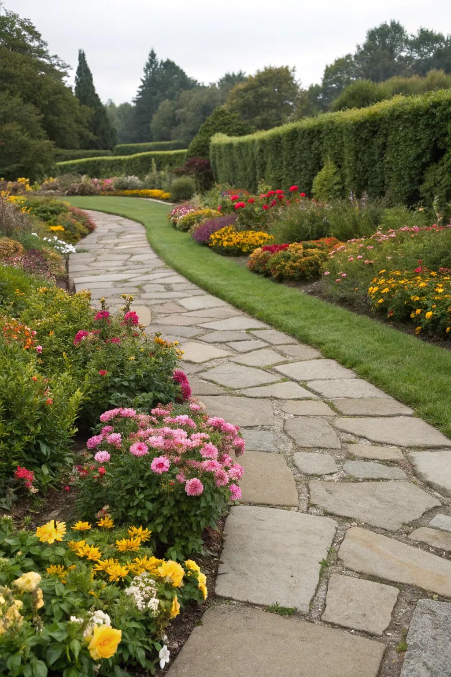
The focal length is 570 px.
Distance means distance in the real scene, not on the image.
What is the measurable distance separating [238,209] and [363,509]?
27.1 feet

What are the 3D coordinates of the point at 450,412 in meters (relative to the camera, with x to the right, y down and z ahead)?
(1.30, 0.43, 3.30)

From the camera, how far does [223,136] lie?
1952 centimetres

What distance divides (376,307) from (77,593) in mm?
4343

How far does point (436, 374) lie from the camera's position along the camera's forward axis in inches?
151

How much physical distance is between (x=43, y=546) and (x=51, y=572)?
0.21 m

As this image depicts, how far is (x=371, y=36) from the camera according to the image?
56.5 meters

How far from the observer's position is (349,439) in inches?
123

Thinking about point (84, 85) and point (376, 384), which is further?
point (84, 85)

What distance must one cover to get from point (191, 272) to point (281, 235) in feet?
5.39

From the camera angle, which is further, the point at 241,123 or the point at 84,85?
the point at 84,85

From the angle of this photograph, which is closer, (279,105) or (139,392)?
(139,392)

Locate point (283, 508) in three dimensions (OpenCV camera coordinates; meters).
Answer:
(0.25, 0.74, 2.48)

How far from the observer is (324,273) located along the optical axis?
641 cm

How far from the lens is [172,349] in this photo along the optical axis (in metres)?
3.47

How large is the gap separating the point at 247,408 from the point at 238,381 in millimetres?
467

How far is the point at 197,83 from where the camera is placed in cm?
6544

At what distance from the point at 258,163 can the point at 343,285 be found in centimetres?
967

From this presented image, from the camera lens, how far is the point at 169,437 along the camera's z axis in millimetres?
2225

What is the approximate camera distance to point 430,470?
109 inches

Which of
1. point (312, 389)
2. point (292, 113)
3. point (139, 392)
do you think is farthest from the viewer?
point (292, 113)

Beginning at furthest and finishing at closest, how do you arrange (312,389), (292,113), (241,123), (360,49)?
(360,49), (292,113), (241,123), (312,389)

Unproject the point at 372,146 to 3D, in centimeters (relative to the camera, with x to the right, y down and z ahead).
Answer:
(235, -306, 912)
